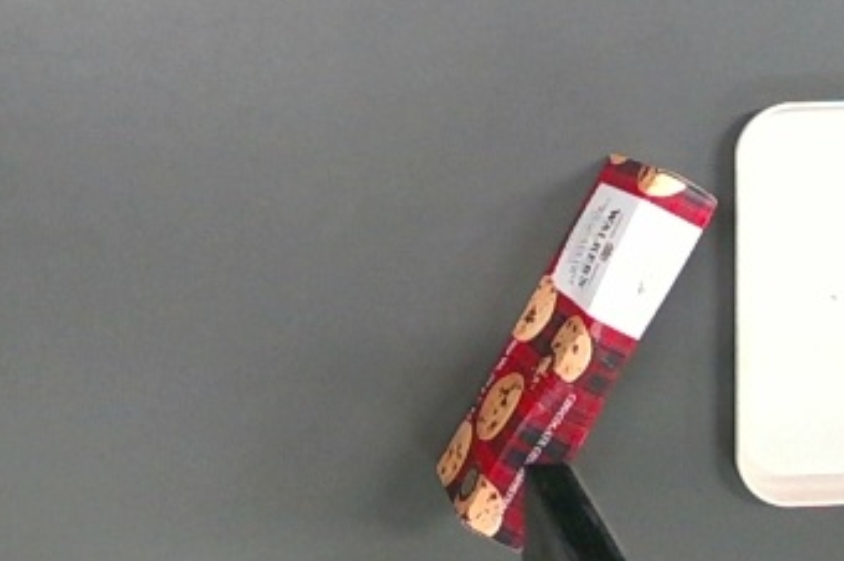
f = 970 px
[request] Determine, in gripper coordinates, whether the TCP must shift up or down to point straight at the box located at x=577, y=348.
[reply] down
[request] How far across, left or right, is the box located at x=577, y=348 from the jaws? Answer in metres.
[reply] right: 0.166
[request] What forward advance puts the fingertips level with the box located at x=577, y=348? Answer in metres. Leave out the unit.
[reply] 0.357
